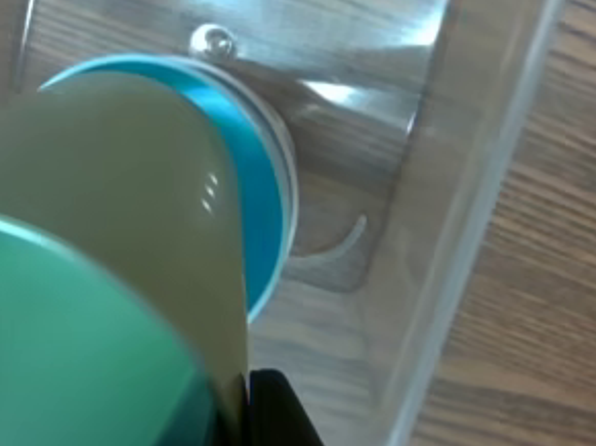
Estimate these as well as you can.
### Looking at this photo, what's the depth of point (x=41, y=39)?
25.8 centimeters

### Estimate depth: point (x=541, y=27).
14.6 centimeters

### Of point (x=289, y=328) and point (x=283, y=391), which sits deeper in the scene?
Point (x=289, y=328)

### Could you work out the distance between point (x=226, y=365) and point (x=541, y=27)?
10.6 centimeters

### For this image, is point (x=226, y=365) less than 4.2 centimeters away from the camera?
Nope

